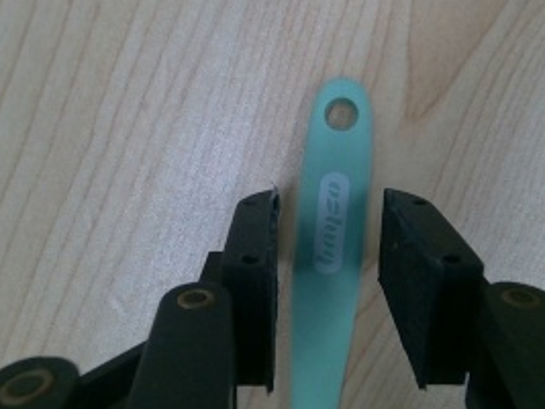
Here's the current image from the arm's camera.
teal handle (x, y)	331,264
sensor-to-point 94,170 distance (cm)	11.8
